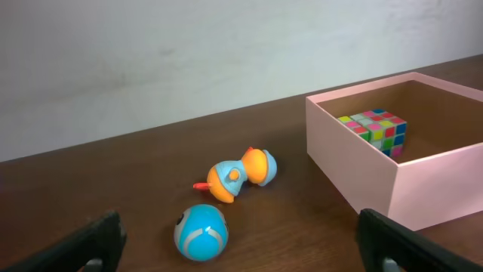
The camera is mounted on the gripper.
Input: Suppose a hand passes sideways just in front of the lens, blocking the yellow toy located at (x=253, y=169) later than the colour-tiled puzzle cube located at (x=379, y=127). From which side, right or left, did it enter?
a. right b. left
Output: a
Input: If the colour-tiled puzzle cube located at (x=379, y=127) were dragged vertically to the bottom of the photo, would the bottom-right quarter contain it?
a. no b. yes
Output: b
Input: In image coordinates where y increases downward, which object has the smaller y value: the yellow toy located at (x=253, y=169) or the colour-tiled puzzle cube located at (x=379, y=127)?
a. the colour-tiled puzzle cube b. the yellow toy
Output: a
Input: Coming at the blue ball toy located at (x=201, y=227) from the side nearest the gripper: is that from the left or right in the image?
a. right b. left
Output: a
